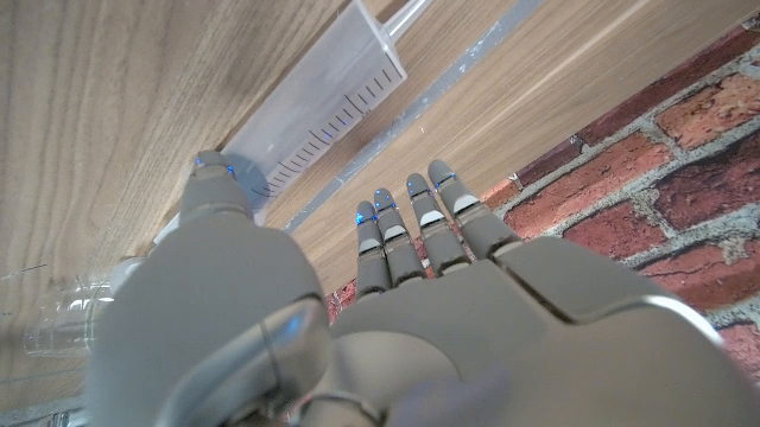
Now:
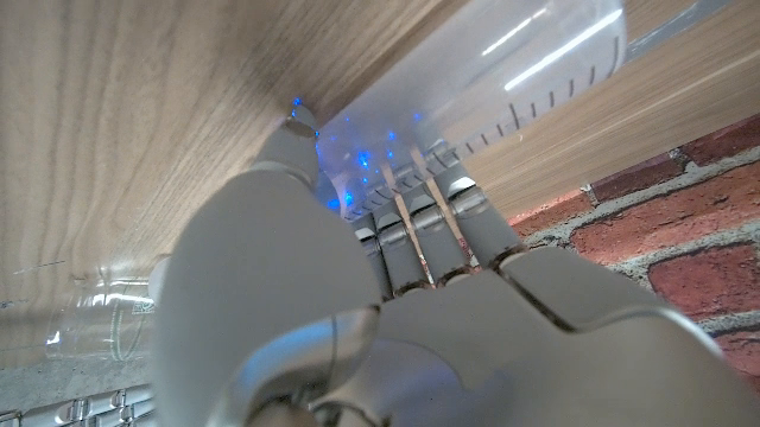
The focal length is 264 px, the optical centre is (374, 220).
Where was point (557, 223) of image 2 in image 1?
[494, 210]
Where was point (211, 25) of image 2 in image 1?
[152, 55]
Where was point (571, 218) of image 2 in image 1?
[504, 204]
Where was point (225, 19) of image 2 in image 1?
[160, 50]
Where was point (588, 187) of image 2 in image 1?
[515, 176]
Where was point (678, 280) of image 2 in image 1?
[584, 239]
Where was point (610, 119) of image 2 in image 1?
[493, 111]
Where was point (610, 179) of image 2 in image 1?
[531, 167]
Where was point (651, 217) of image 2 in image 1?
[560, 192]
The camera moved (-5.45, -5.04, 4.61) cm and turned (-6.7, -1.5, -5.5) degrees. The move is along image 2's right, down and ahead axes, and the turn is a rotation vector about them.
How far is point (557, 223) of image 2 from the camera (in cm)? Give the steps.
Match in image 1: (494, 210)
Lens distortion: small
With the camera's turn undone = (494, 210) rotated by (6.7, 1.5, 5.5) degrees = (505, 191)
Disparity in x = 505 - 557 = -52 px
Pixels from centre = 505 - 374 = 131 px
Depth = (focal length * move right - pixels from centre * move ahead) / disparity = (264 * (-5.45) - 131 * 4.61) / (-52) = (-1438.8 - 603.91) / (-52) = -2042.71 / (-52) = 39.3 cm
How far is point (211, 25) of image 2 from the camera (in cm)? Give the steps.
Match in image 1: (152, 55)
Lens distortion: small, but non-square pixels can throw off triangulation
Depth by eye ~ 9.6 cm
